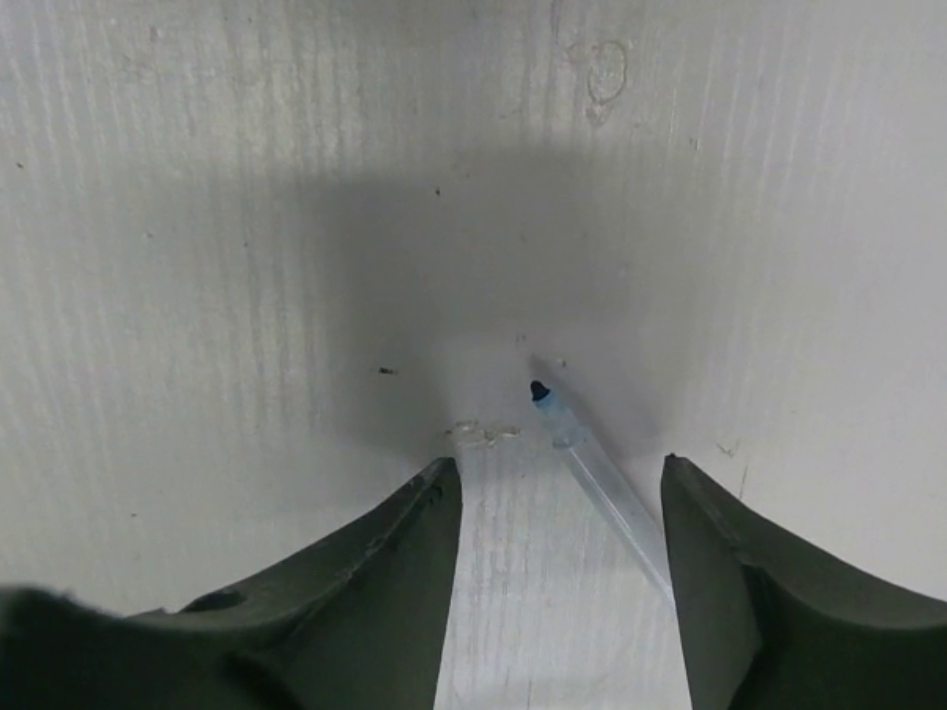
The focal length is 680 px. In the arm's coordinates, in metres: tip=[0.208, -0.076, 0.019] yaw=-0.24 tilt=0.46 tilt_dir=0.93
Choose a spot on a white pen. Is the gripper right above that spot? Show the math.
White pen: at (592, 467)
Spot straight below the gripper: (556, 444)
Error right in the image: about 0.009 m
Error up in the image: about -0.007 m
Image right, in the arm's axes = (cos(yaw), sin(yaw)) = (cos(-0.24), sin(-0.24)) = (0.971, -0.238)
Image up, in the arm's axes = (-sin(yaw), cos(yaw)) = (0.238, 0.971)
Move = error right * image right + error up * image up = 0.009 * (0.971, -0.238) + (-0.007) * (0.238, 0.971) = (0.007, -0.009) m
Target = tip + move = (0.208, -0.076) + (0.007, -0.009) = (0.215, -0.085) m
Distance to move = sqrt(0.007^2 + (-0.009)^2) = 0.011 m
Lined up (within 0.02 m)? 0.011 < 0.02, so yes
